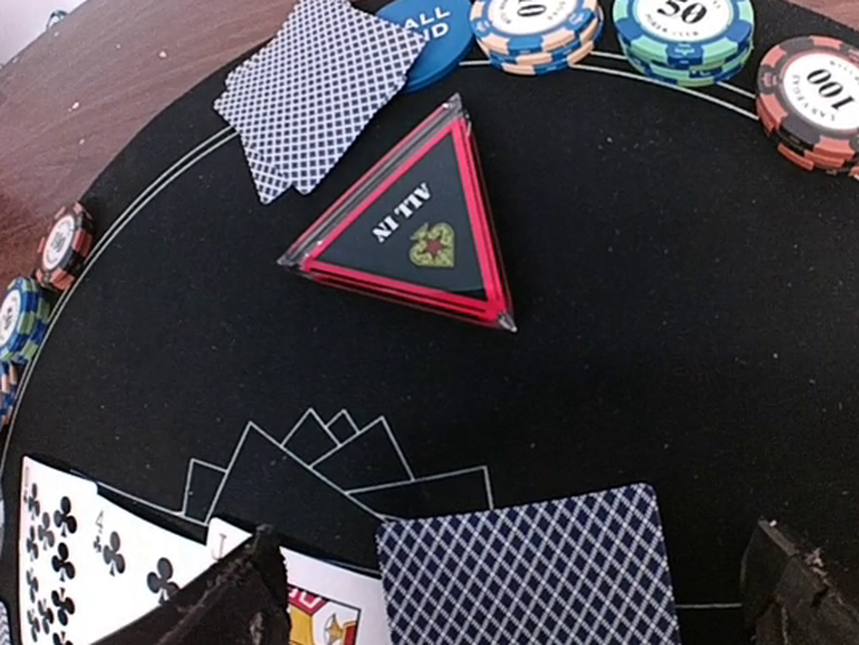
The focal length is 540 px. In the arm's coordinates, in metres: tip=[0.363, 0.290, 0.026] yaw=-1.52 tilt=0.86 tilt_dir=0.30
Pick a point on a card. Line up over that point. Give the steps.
Card: at (337, 607)
Where the gripper would land: (536, 563)
Error right in the picture ~ -0.048 m
Error up in the picture ~ -0.015 m
Picture right, in the arm's axes = (cos(yaw), sin(yaw)) = (cos(-1.52), sin(-1.52)) = (0.051, -0.999)
Picture up, in the arm's axes = (-sin(yaw), cos(yaw)) = (0.999, 0.051)
Move = error right * picture right + error up * picture up = -0.048 * (0.051, -0.999) + (-0.015) * (0.999, 0.051) = (-0.017, 0.047) m
New position = tip + move = (0.363, 0.290) + (-0.017, 0.047) = (0.346, 0.337) m
Distance to move = sqrt((-0.017)**2 + 0.047**2) = 0.050 m
Lined up before moving (within 0.02 m)? 0.050 >= 0.02, so no
